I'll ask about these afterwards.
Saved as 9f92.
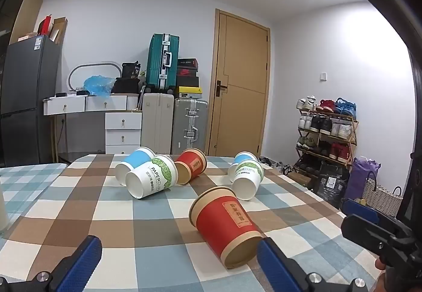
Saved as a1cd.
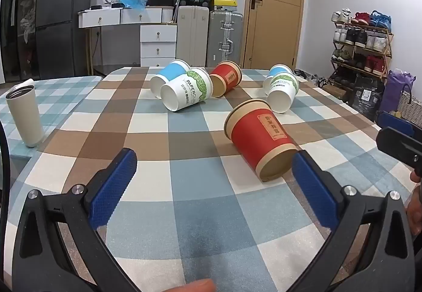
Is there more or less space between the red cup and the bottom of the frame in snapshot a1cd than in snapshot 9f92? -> more
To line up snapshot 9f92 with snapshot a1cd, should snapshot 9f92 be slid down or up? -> up
